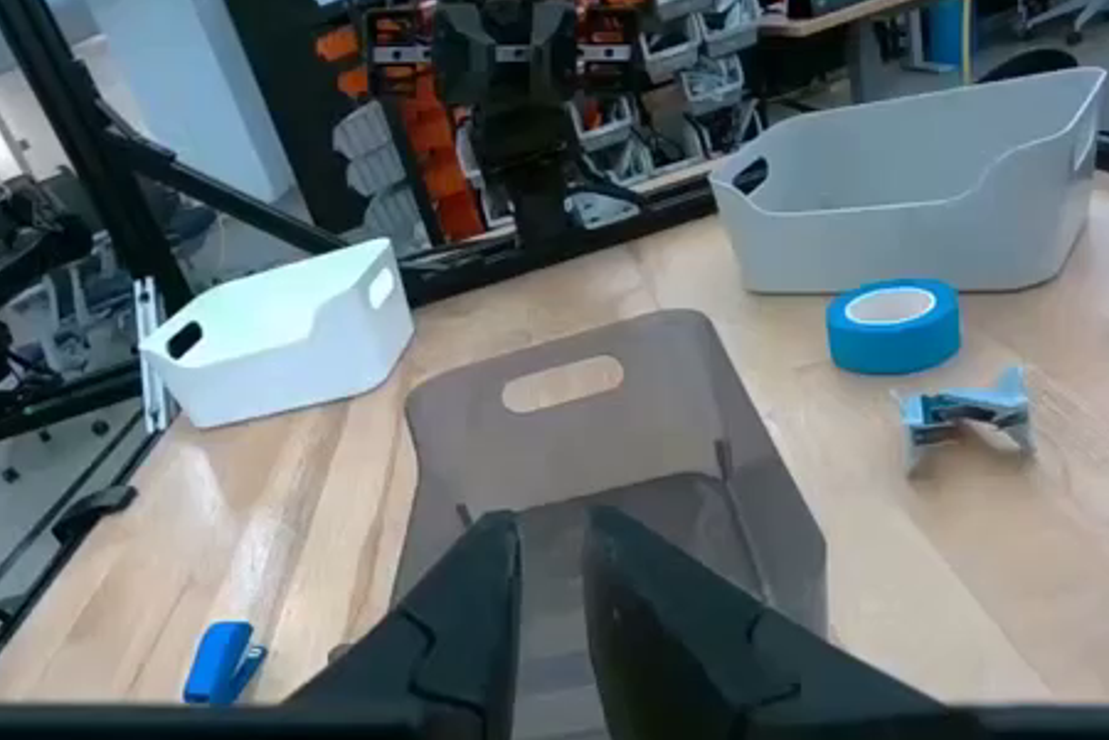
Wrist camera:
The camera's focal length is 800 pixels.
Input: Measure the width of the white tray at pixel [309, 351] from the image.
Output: 20.3cm
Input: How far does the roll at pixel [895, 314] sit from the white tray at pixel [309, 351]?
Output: 38.7cm
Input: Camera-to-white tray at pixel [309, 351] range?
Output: 59.4cm
